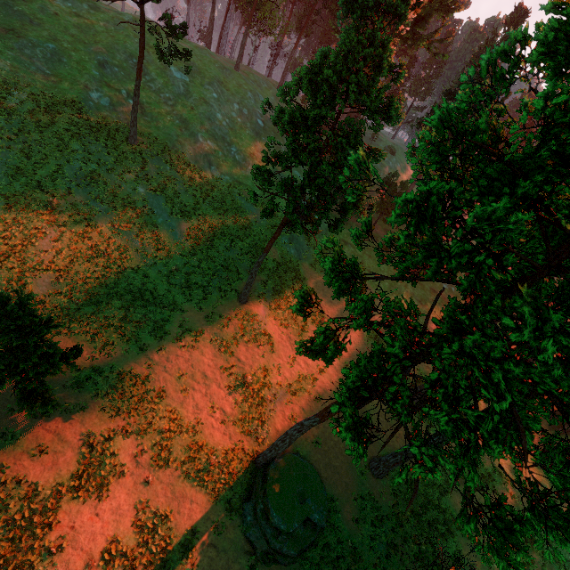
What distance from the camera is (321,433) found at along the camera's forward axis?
23.0m

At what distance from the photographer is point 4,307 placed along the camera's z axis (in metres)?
11.6

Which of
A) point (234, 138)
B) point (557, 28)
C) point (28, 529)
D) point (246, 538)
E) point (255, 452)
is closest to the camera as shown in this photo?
point (557, 28)

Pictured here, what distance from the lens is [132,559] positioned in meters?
13.9

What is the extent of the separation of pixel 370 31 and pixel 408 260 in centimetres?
1172

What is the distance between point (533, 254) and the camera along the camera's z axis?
770 centimetres

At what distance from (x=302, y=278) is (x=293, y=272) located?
1.29 metres

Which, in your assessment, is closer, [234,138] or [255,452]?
[255,452]

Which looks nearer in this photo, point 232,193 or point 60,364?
point 60,364

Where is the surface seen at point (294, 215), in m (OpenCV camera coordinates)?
(0.55, -4.08, 16.83)

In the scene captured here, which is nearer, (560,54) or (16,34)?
(560,54)

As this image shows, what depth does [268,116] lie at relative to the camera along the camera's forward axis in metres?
48.2

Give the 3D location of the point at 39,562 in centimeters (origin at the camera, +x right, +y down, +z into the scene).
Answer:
(-1088, 1230, 1263)

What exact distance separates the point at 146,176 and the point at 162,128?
9084 mm

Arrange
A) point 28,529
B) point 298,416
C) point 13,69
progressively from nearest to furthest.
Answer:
point 28,529, point 298,416, point 13,69

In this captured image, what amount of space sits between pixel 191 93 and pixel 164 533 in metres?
47.0

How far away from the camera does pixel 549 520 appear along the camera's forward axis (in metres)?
5.18

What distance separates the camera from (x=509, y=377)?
18.4ft

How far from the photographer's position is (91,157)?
2708cm

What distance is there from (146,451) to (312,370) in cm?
1444

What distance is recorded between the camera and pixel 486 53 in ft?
18.9

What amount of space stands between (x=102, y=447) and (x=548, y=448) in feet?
70.9

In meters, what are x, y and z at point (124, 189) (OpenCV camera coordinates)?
(-15.71, -9.36, 27.86)
